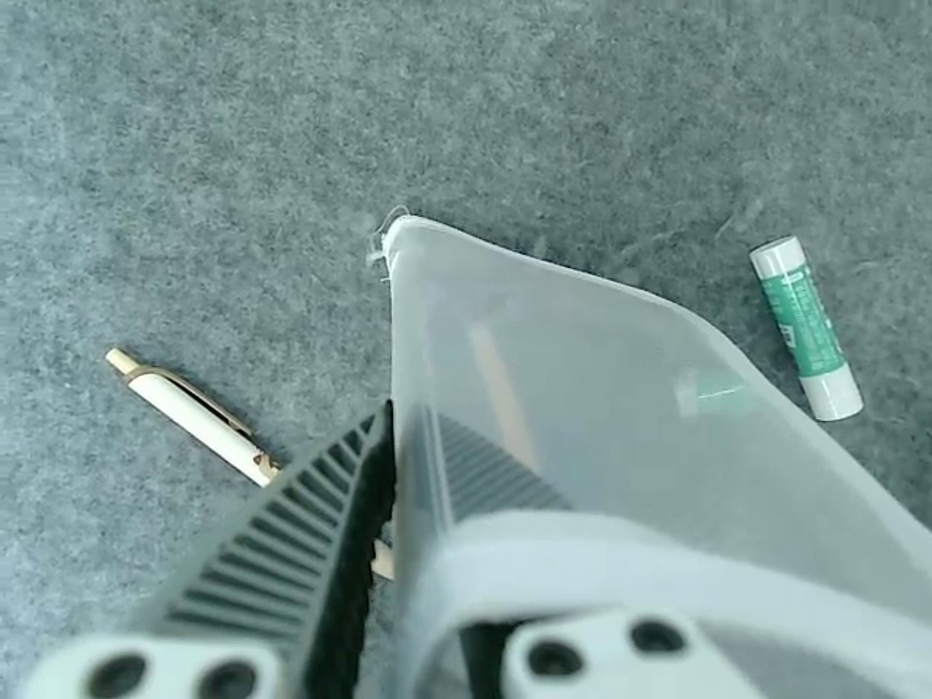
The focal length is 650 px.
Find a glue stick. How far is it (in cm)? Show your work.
Pixel: (806, 328)
Opposite edges: (771, 242), (842, 418)
Size in the image = √((842 − 771)² + (418 − 242)²) = 190 px
Actual size ≈ 7.7 cm
Depth = focal length × actual size ÷ size in the image = 650 × 7.7 ÷ 190 = 26.3 cm
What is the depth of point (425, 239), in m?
0.252
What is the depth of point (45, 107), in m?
0.238
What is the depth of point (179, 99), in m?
0.242
